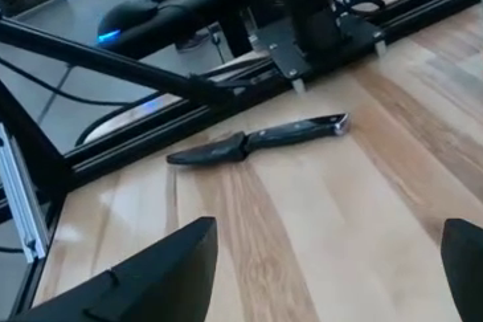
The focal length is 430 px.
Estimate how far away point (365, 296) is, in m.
0.265
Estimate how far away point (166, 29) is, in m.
0.797
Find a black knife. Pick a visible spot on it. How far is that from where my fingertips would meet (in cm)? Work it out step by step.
Where the fingertips would meet: pixel (333, 237), depth ≈ 10.9 cm
Black knife: pixel (229, 149), depth ≈ 42.9 cm
Forward = object depth - fingertip depth = 42.9 - 10.9 = 32.0 cm
Right of the fingertips ≈ -7.2 cm
Down from the fingertips ≈ -3.3 cm
Distance = √(forward² + right² + down²) = √(32.0² + (-7.2)² + (-3.3)²) = 33.0 cm
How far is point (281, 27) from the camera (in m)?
0.623
